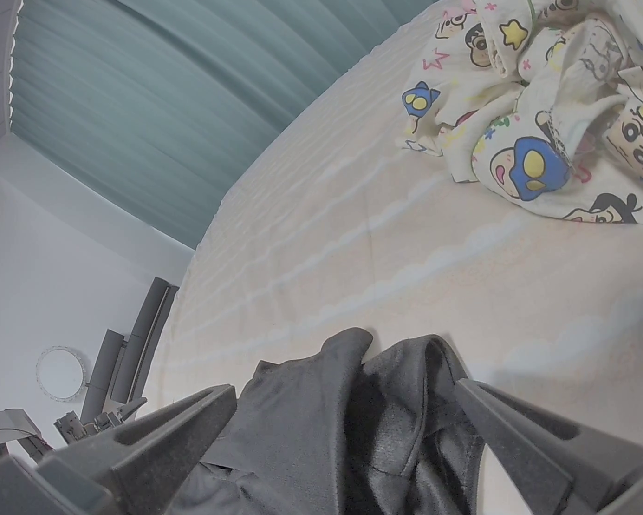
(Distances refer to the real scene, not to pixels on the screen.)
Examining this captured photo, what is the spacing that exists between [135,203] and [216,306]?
7.243 ft

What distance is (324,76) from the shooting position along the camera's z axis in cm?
113.1

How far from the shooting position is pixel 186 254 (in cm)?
238.9

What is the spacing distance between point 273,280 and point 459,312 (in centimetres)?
24.8

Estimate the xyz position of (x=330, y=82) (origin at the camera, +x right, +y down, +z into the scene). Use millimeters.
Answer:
(35, -952, 1152)

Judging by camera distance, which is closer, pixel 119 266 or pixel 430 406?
pixel 430 406

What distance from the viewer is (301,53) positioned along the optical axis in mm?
1037

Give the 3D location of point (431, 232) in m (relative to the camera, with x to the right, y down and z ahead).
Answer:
(0.081, -0.019, 0.167)

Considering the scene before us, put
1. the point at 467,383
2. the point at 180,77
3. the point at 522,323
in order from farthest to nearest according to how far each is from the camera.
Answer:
the point at 180,77, the point at 522,323, the point at 467,383

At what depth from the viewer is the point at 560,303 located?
3.30 inches

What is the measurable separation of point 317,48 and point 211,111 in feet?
2.439

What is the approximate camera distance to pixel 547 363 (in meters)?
0.077

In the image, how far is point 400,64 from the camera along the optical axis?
41.6cm

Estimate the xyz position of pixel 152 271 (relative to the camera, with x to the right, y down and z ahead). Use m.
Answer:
(-1.659, 0.125, 2.098)

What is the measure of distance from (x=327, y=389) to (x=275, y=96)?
151.5 cm

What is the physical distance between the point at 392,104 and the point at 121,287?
265.8 cm

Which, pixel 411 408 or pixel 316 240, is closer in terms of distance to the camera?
pixel 411 408

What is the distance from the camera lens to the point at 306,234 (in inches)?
12.45

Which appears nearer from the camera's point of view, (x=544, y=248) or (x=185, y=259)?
(x=544, y=248)

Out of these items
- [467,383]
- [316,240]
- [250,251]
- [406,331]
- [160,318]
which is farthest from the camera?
[160,318]

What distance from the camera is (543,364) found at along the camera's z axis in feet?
0.256

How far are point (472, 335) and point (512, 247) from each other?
0.187ft

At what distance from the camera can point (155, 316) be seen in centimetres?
191.5
